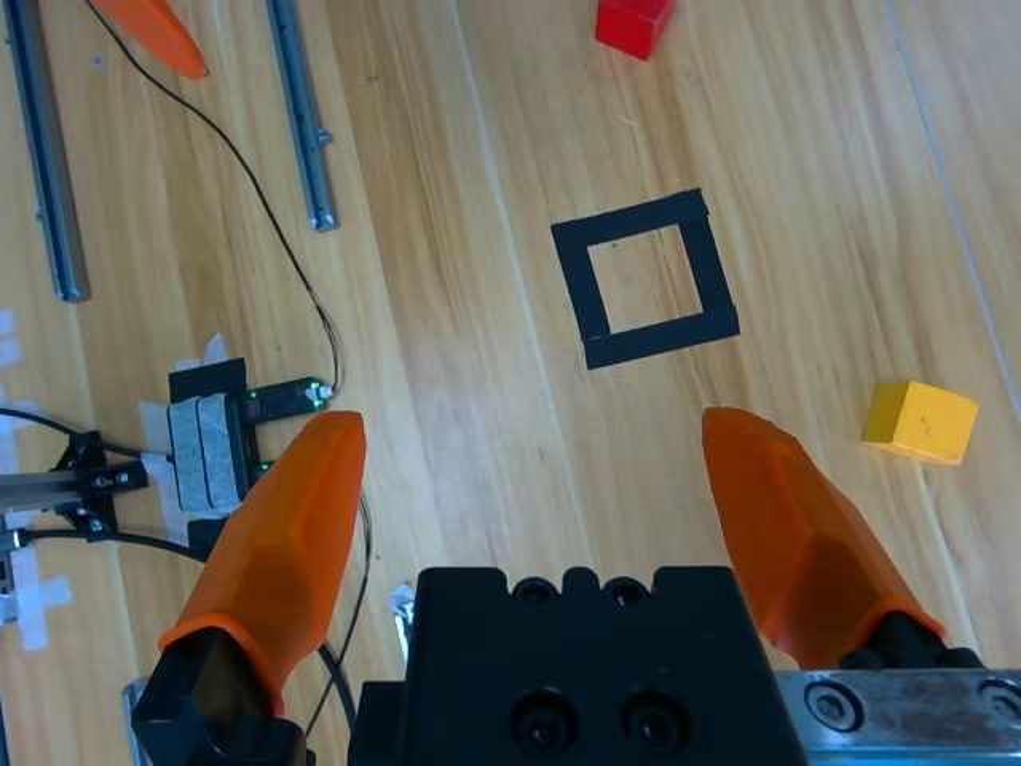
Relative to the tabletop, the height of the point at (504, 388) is 0 millimetres.
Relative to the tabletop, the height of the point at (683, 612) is 333 millimetres.
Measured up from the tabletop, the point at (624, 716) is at 344 millimetres.
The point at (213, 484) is 19 millimetres above the tabletop.
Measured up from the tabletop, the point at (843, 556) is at 309 millimetres.
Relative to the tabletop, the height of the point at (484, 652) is 339 millimetres.
